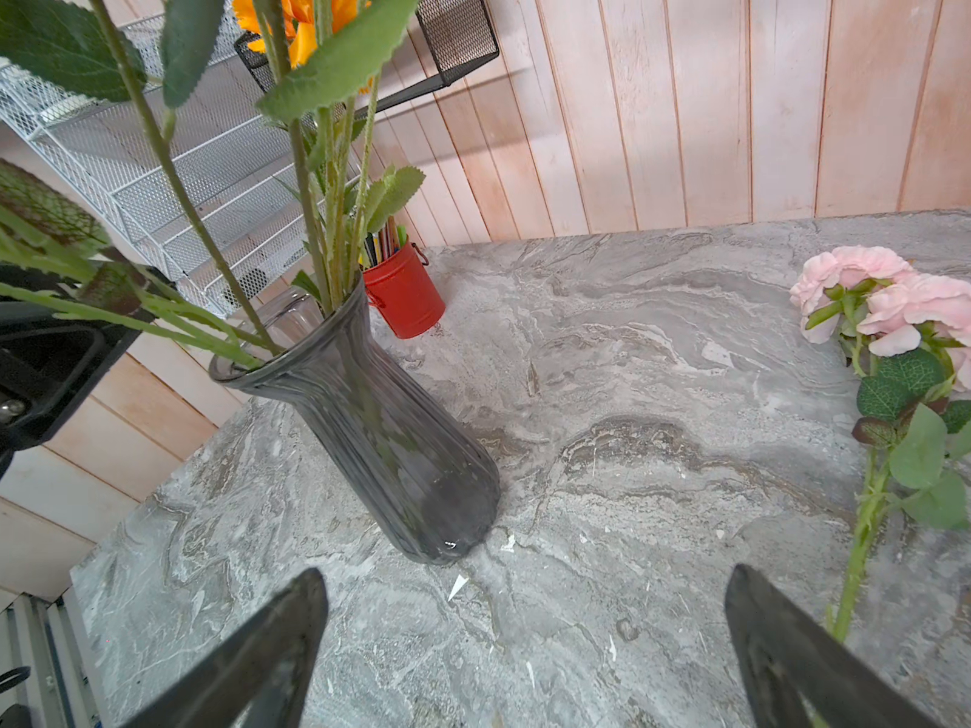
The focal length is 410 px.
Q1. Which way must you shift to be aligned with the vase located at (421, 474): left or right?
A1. Left

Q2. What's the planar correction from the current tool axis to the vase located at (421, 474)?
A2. 78 millimetres to the left and 109 millimetres down

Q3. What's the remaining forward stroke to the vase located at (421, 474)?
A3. 160 millimetres

